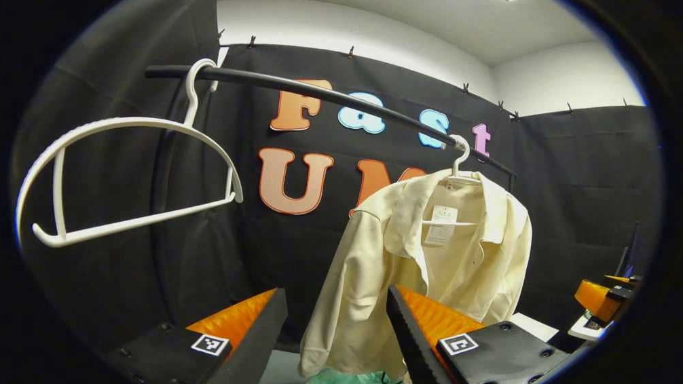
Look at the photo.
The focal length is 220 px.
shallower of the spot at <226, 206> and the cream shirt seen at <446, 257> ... cream shirt seen at <446, 257>
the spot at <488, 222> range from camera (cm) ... 30
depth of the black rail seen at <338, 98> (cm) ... 25
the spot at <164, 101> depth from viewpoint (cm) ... 52
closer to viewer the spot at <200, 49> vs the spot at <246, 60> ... spot at <200, 49>
